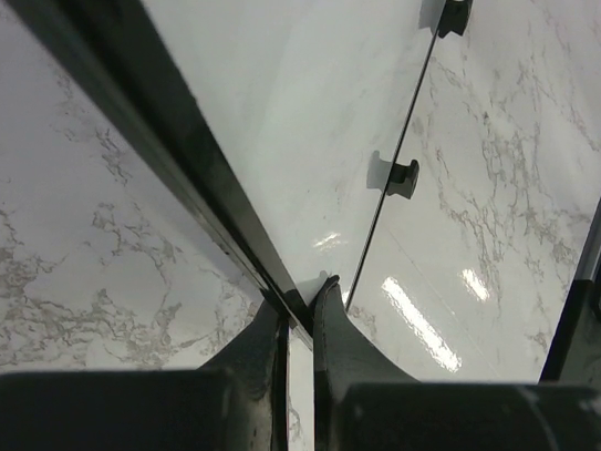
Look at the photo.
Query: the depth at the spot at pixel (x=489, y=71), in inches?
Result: 15.2 inches.
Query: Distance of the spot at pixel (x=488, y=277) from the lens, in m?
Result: 0.368 metres.
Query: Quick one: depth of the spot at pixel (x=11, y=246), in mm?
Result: 167 millimetres.
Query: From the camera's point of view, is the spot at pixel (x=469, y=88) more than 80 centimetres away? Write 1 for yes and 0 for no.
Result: 0
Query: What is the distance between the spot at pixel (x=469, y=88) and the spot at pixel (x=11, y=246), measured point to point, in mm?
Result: 345 millimetres.
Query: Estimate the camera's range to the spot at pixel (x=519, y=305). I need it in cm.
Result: 39.9 centimetres.
